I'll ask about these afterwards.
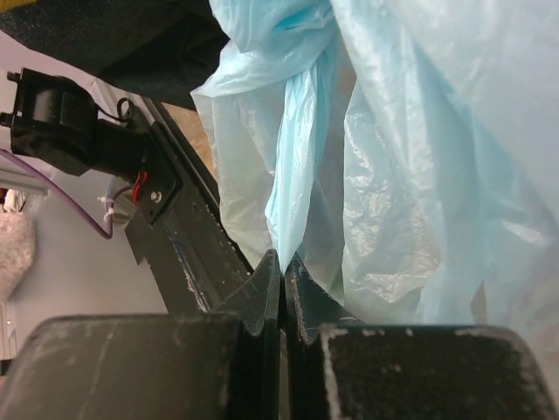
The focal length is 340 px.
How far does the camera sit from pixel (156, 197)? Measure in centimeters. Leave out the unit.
40.8
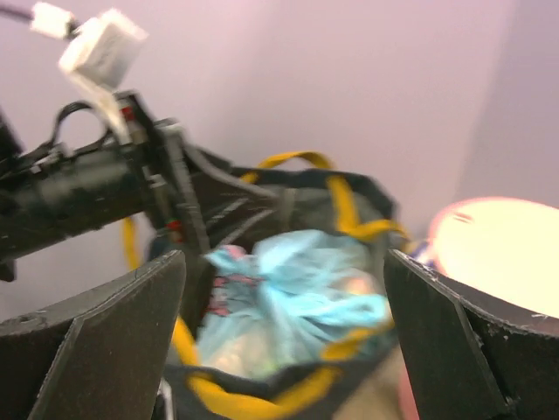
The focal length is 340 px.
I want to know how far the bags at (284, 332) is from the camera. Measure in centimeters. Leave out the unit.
38.5
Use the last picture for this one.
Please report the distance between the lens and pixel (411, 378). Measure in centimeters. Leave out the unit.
11.8
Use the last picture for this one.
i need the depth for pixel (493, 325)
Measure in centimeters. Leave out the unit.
7.1
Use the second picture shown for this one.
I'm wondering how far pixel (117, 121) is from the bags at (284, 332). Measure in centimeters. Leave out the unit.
27.4
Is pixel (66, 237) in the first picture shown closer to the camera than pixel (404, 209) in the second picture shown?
yes
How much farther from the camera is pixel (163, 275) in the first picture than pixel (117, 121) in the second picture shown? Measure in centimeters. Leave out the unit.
15.7
